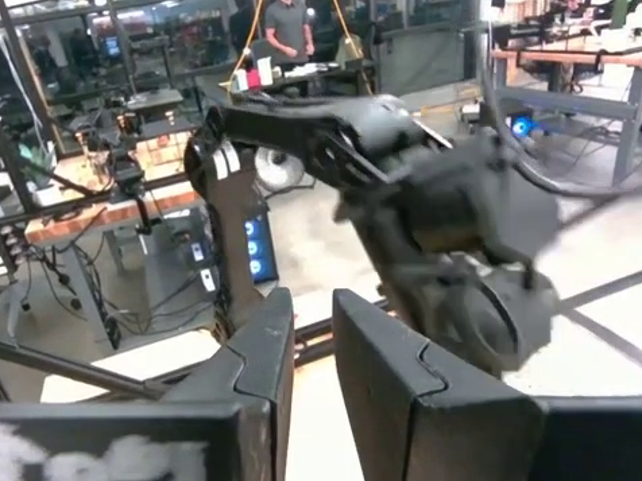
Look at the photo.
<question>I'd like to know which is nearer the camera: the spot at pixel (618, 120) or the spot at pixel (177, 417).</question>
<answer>The spot at pixel (177, 417) is closer to the camera.</answer>
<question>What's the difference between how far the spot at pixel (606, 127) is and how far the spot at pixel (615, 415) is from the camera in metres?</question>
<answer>Just about 3.18 metres.</answer>
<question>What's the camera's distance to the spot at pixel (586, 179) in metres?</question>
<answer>It's about 3.15 metres away.</answer>
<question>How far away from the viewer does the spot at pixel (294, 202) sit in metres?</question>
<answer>I'd estimate 3.53 metres.</answer>
